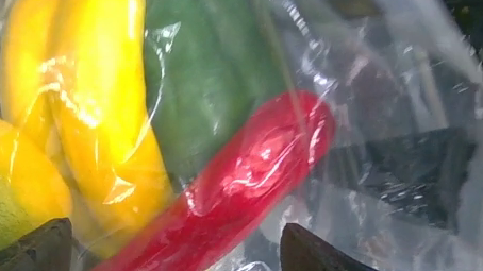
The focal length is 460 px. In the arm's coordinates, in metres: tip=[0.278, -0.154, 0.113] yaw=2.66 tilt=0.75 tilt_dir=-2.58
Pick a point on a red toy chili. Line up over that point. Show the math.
Red toy chili: at (263, 163)
Going straight down, the gripper lands at: (167, 225)
Offset right in the image ≈ 0.030 m
Offset up in the image ≈ 0.020 m
Image right, in the arm's axes = (cos(yaw), sin(yaw)) = (cos(2.66), sin(2.66)) = (-0.886, 0.463)
Image up, in the arm's axes = (-sin(yaw), cos(yaw)) = (-0.463, -0.886)
Move = offset right * image right + offset up * image up = 0.030 * (-0.886, 0.463) + 0.020 * (-0.463, -0.886) = (-0.036, -0.004) m
New position = tip + move = (0.278, -0.154) + (-0.036, -0.004) = (0.242, -0.158) m
Length of the move = sqrt((-0.036)^2 + (-0.004)^2) = 0.036 m
Lined up already (within 0.02 m)? 0.036 >= 0.02, so no
